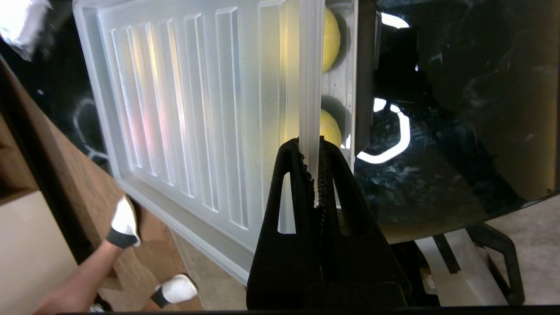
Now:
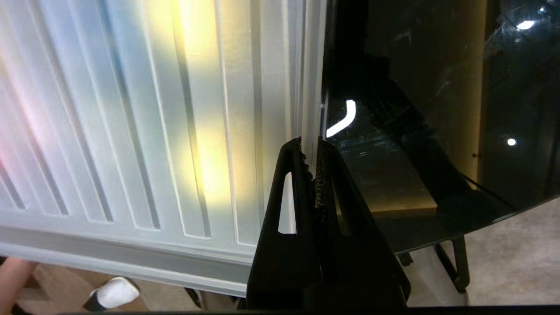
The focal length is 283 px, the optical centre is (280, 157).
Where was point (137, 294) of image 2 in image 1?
[195, 292]
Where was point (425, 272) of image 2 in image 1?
[473, 282]
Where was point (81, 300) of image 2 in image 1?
[147, 293]
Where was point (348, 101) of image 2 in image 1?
[393, 105]
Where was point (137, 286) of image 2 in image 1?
[195, 285]
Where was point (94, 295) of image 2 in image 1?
[160, 289]
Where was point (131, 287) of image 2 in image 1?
[190, 285]
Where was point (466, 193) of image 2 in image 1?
[492, 180]
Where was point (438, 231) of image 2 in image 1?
[470, 214]
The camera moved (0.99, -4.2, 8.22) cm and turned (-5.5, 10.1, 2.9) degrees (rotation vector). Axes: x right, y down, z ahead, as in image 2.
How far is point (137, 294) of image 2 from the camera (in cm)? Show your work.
In image 1: (195, 292)
Lens distortion: small
With the camera's turn undone = (195, 292) rotated by (5.5, -10.1, -2.9) degrees = (149, 273)
Parallax in y = 273 - 294 = -21 px
Pixels from centre = 273 - 157 = 116 px
Depth = (focal length * move down - pixels from centre * move ahead) / parallax = (283 * (-4.2) - 116 * 8.22) / (-21) = (-1188.6 - 953.52) / (-21) = -2142.12 / (-21) = 102.0 cm
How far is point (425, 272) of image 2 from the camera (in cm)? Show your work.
In image 1: (473, 282)
Lens distortion: small
With the camera's turn undone = (473, 282) rotated by (5.5, -10.1, -2.9) degrees = (407, 233)
Parallax in y = 233 - 272 = -39 px
Pixels from centre = 233 - 157 = 76 px
Depth = (focal length * move down - pixels from centre * move ahead) / parallax = (283 * (-4.2) - 76 * 8.22) / (-39) = (-1188.6 - 624.72) / (-39) = -1813.32 / (-39) = 46.5 cm
